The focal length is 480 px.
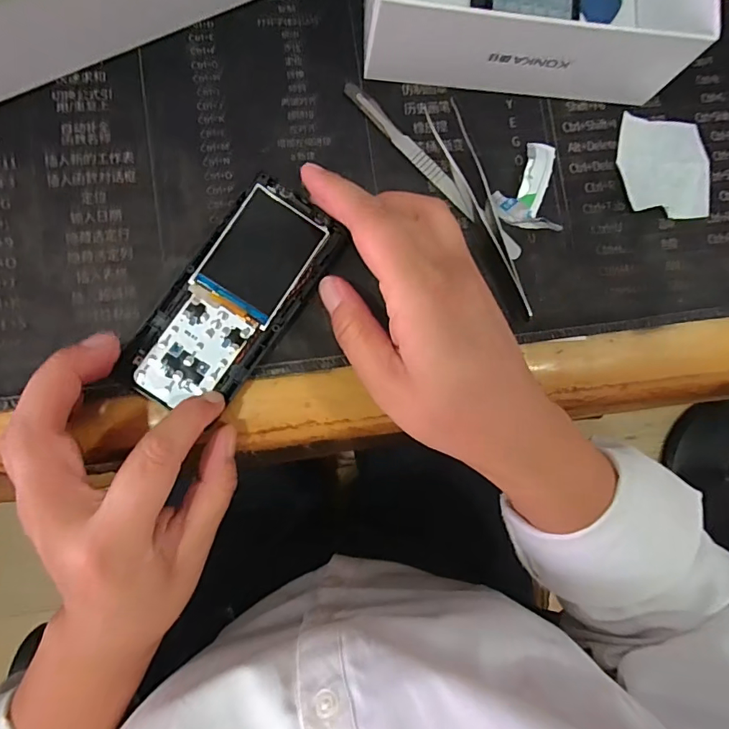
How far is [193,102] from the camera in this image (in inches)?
10.02

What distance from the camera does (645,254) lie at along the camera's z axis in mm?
286

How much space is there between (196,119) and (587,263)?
23.2cm

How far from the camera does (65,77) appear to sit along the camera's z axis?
9.76 inches

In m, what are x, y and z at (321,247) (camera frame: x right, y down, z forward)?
(-0.022, -0.060, 0.246)

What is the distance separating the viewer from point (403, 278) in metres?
0.191

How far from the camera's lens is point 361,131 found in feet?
0.874

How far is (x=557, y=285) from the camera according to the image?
0.909 ft

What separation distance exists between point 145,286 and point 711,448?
1.343 meters

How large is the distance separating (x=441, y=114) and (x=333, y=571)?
1.010 ft

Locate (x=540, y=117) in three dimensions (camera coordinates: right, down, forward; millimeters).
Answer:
(104, -146, 283)

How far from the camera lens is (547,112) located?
284mm

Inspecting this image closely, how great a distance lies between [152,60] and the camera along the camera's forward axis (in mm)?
255

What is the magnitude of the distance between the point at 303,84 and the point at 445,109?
8.1 centimetres

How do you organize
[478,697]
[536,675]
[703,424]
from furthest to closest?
[703,424] > [536,675] > [478,697]

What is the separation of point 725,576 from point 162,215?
356 mm

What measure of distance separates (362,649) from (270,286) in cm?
17.4

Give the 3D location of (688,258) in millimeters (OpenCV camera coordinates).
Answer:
(197, -65, 292)

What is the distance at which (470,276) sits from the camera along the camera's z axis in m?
0.206

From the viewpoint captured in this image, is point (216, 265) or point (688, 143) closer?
point (216, 265)

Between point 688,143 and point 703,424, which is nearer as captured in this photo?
point 688,143

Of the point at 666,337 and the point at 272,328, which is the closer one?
the point at 272,328

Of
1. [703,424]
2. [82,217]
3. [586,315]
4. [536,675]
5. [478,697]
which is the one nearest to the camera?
[478,697]
